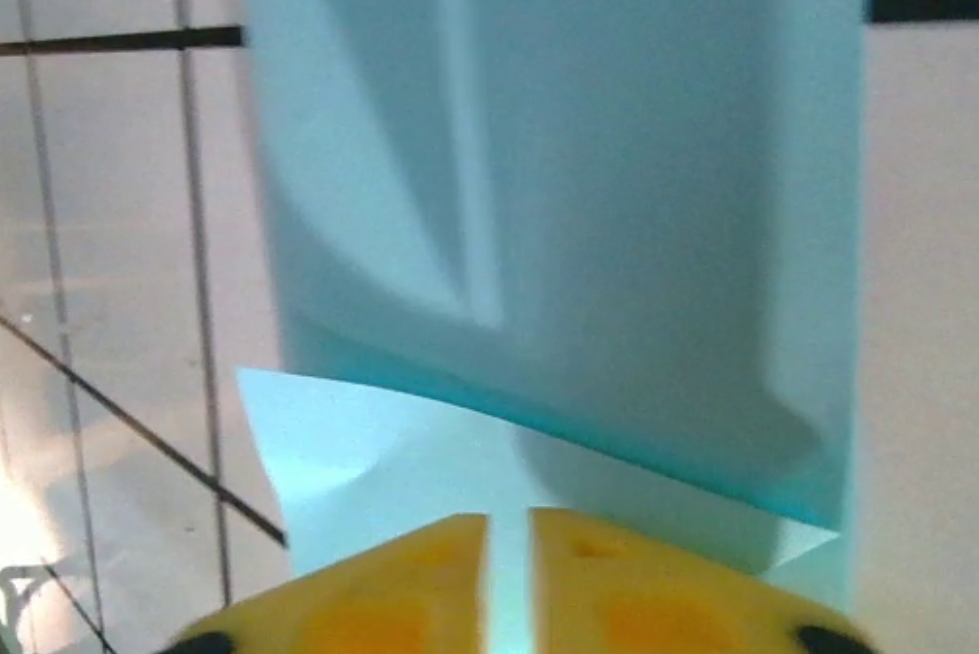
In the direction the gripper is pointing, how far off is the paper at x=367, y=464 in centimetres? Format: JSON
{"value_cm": 3.1}

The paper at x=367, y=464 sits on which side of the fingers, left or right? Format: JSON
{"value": "left"}

